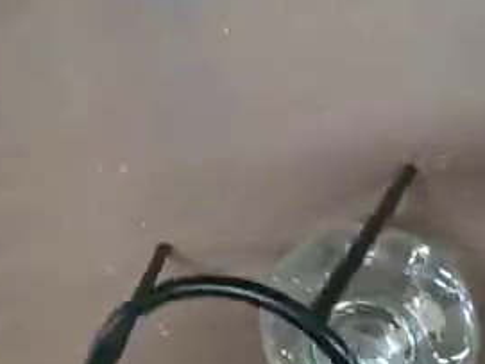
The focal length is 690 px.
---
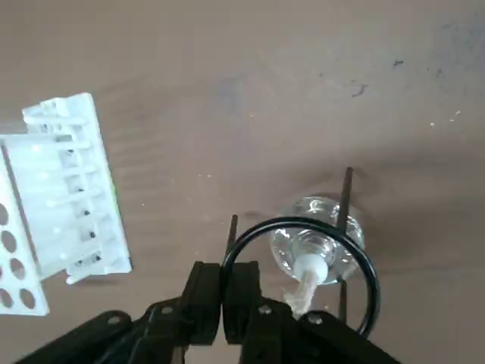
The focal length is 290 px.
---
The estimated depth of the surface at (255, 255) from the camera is 31.2 cm.
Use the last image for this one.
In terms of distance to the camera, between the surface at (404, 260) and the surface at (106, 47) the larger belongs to the surface at (106, 47).
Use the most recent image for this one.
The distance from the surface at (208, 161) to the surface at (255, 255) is 11.2 cm.
